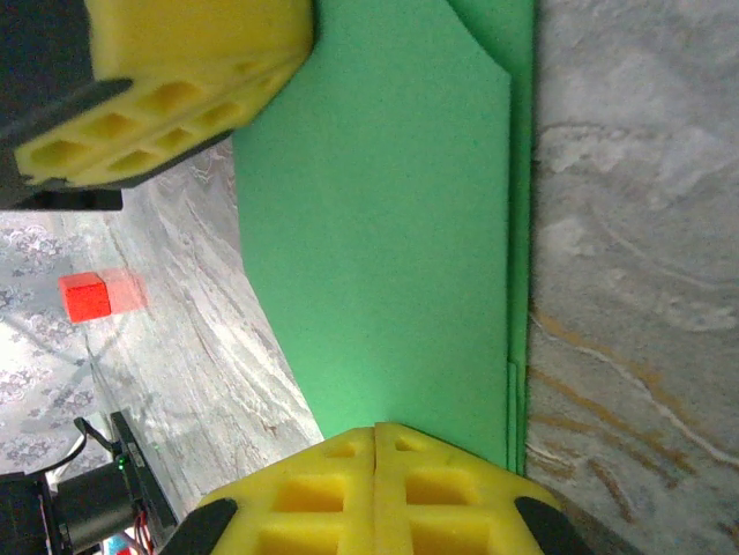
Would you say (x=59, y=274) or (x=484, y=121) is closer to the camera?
(x=484, y=121)

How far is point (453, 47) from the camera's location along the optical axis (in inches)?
2.45

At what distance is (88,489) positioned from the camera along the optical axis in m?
0.393

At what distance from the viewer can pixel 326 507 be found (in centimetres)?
7.3

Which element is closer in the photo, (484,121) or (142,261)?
(484,121)

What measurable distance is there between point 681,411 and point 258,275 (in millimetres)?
106

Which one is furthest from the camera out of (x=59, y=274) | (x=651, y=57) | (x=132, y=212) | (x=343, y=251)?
(x=59, y=274)

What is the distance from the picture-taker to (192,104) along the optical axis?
8.7 centimetres

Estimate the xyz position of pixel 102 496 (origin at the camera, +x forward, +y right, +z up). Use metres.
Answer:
(0.394, -0.237, -0.193)

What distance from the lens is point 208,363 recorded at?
0.192 meters

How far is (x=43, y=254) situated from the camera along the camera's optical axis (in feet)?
1.968

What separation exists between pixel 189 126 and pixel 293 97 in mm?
24

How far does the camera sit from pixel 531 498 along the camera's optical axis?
0.063 metres

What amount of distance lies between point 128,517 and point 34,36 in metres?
0.453

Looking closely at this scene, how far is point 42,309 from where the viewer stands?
61.3 cm

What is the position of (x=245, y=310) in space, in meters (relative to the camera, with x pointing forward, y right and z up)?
(0.149, -0.041, -0.011)

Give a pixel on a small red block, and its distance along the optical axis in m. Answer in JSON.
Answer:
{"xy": [87, 296], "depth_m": 0.376}
